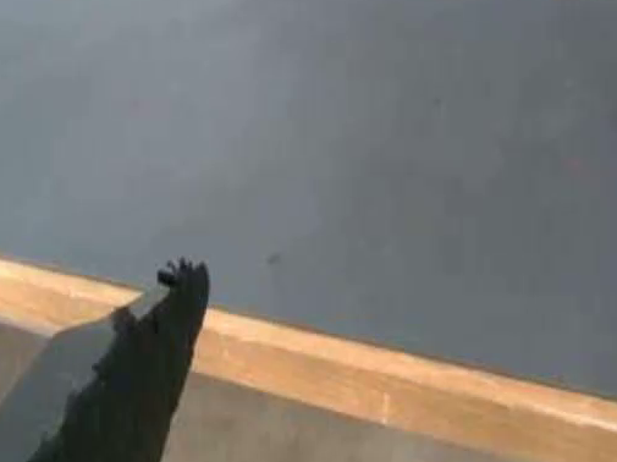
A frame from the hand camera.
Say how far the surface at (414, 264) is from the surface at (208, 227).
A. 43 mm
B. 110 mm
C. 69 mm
B.
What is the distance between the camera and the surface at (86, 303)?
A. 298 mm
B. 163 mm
A.
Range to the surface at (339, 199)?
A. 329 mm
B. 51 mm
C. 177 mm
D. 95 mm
A.
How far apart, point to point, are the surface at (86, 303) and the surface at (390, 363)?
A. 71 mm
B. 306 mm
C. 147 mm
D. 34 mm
C.
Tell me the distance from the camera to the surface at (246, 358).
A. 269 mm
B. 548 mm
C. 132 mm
A.
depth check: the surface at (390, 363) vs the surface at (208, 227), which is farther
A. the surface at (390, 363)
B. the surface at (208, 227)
B.
